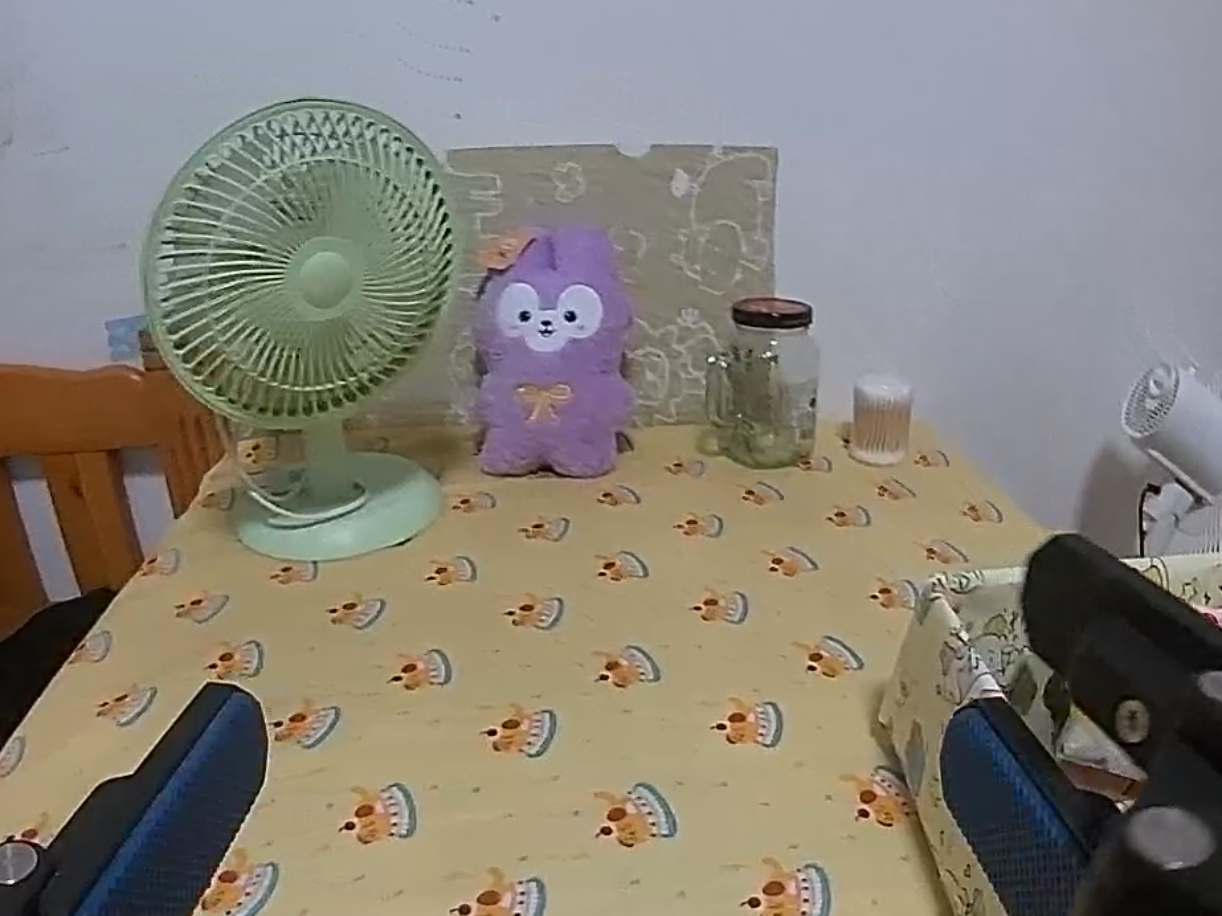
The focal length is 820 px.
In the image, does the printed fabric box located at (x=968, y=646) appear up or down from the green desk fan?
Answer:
down
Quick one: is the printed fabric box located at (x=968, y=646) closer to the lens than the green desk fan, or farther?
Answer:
closer
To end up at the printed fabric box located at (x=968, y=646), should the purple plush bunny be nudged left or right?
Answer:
right
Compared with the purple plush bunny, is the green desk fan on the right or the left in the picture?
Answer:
left
